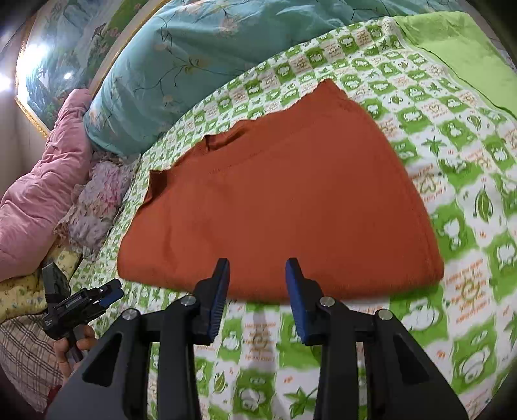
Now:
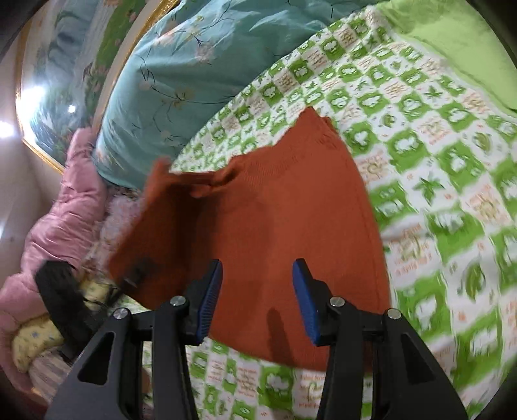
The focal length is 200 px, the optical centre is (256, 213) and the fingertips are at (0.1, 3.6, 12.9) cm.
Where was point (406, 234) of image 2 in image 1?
[422, 172]
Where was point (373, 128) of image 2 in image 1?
[383, 103]
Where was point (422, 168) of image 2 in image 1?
[427, 132]
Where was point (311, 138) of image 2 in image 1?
[329, 102]
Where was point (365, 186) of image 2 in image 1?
[385, 138]
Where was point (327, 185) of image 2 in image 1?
[346, 136]
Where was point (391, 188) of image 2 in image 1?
[403, 143]
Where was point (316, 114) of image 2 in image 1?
[333, 87]
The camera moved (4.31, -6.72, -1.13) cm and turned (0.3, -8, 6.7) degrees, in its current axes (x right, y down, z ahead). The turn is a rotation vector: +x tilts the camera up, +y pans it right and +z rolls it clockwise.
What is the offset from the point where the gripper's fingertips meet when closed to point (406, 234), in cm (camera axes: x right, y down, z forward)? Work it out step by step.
Match in image 1: (422, 172)
Lens distortion: too large to triangulate
Estimated depth ≈ 11.9 cm
Right of the camera ≈ 11.3 cm
Down from the camera ≈ 1.6 cm
From the fingertips = (right, down, depth) - fingertips = (11.3, 1.6, 11.9) - (0.1, 3.6, 12.9) = (11.2, -2.0, -1.0) cm
Between the fingers? no
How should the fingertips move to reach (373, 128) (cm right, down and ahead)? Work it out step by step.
Match in image 1: (383, 103)
Lens distortion: too large to triangulate
Estimated depth ≈ 18.2 cm
Right of the camera ≈ 13.2 cm
Down from the camera ≈ -9.6 cm
From the fingertips = (right, down, depth) - fingertips = (13.2, -9.6, 18.2) - (0.1, 3.6, 12.9) = (13.1, -13.2, 5.3) cm
Between the fingers? no
